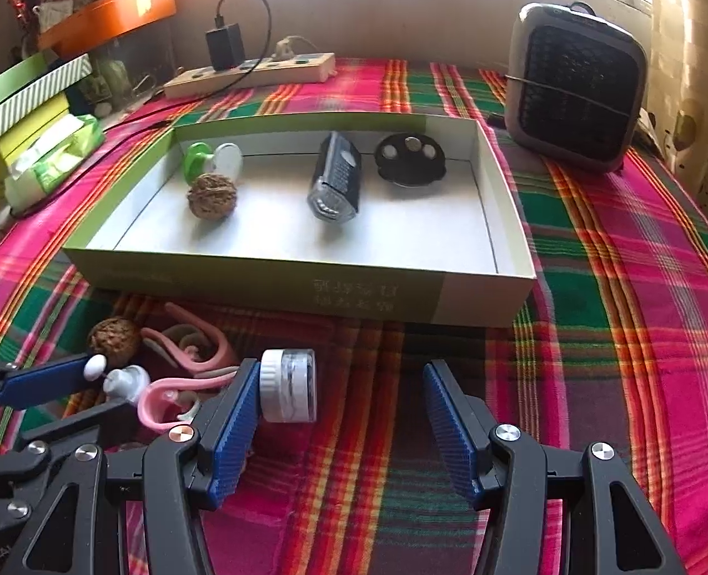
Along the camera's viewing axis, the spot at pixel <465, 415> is 8.4 centimeters out.
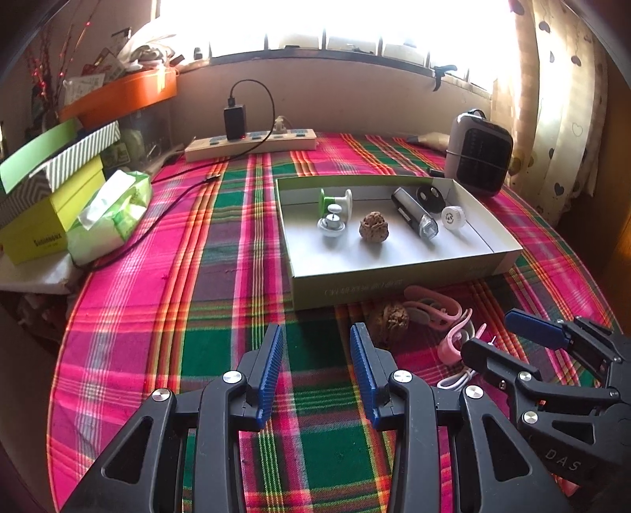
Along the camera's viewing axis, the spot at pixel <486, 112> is 48.4 centimeters out.
